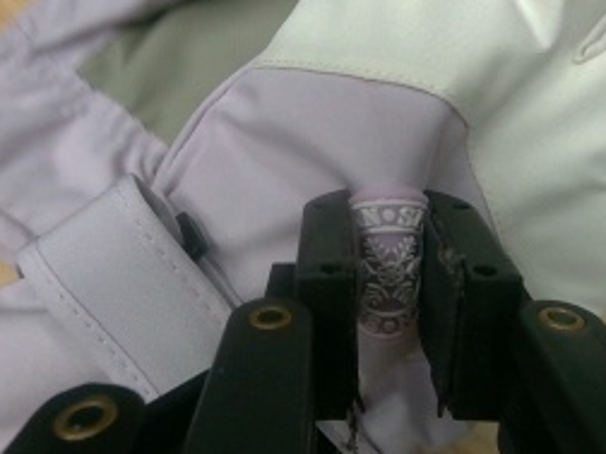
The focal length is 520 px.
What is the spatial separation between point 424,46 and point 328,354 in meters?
0.067

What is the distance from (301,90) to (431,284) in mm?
51

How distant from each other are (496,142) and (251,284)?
0.071 m

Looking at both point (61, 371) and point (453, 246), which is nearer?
point (453, 246)

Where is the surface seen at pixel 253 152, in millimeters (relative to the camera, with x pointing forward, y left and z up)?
(123, 11, 18)

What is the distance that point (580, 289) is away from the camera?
0.466ft

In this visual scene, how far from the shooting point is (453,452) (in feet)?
0.542

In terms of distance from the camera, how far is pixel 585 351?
62 mm

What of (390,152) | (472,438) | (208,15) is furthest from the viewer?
(208,15)

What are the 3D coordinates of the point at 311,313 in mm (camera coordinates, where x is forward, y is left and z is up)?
(73, -1, -12)

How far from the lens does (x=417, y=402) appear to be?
0.353 ft

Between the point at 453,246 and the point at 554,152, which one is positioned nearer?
the point at 453,246

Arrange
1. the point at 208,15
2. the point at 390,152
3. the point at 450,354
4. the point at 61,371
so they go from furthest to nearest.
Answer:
1. the point at 208,15
2. the point at 61,371
3. the point at 390,152
4. the point at 450,354

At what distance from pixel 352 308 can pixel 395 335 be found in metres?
0.027

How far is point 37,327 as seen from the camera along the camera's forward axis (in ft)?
0.489

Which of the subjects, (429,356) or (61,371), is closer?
(429,356)

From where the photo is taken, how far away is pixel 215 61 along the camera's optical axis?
0.215 m

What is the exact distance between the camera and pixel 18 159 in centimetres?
18.4

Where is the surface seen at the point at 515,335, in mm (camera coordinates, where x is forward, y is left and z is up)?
(71, -30, -15)

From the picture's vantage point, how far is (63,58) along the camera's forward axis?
211 mm

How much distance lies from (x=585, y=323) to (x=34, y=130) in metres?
0.186

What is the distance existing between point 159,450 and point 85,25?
0.194m

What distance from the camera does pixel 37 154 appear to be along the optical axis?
0.187 m
